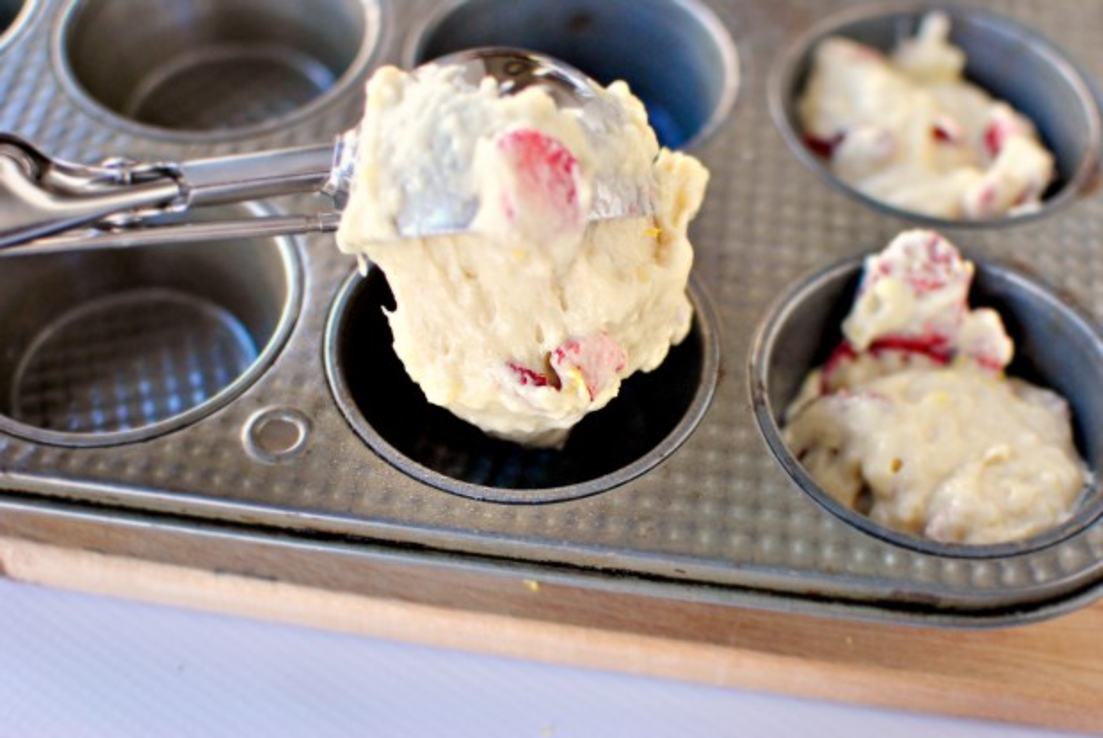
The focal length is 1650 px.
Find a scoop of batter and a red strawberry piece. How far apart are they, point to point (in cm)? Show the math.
Scoop of batter: at (523, 248), depth ≈ 25.9 cm
Red strawberry piece: at (539, 175), depth ≈ 25.5 cm
Offset across the image ≈ 1.1 cm
Depth offset = 25.9 - 25.5 = 0.4 cm
Straight-line distance = √(offset across the image² + depth offset²) = √(1.1² + 0.4²) = 1.2 cm
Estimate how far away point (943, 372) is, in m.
0.32
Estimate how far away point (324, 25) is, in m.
0.38
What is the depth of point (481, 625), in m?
0.30
